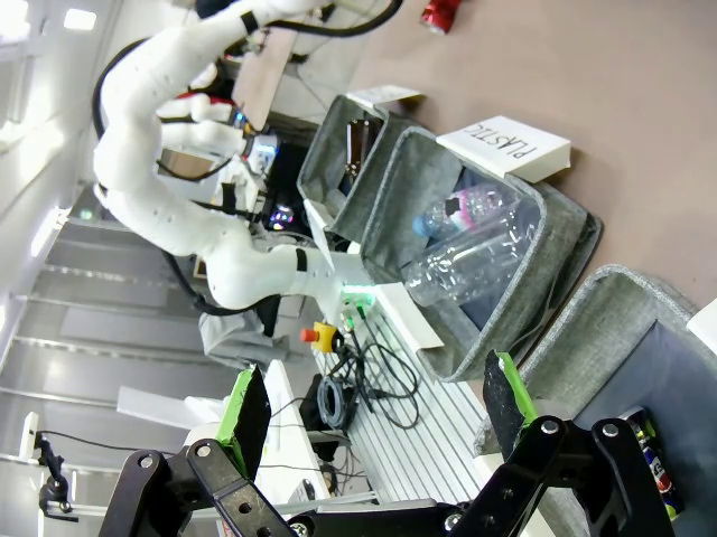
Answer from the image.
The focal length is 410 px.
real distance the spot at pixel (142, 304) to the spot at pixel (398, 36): 377.4 cm
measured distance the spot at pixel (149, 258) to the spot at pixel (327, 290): 403.9 cm
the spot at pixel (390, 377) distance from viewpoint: 87.5 cm
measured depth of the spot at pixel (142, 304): 370.2 cm
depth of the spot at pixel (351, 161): 76.4 cm
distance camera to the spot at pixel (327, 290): 94.8 cm
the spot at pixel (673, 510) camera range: 23.5 cm
